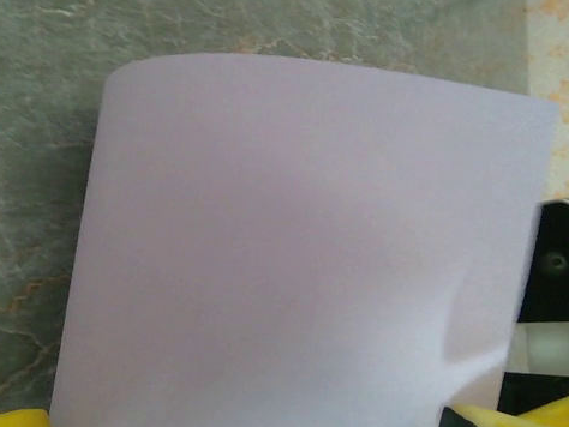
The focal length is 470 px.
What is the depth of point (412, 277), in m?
0.092
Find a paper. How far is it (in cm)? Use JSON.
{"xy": [299, 268], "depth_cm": 8.8}
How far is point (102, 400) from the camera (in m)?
0.091
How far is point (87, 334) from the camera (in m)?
0.092
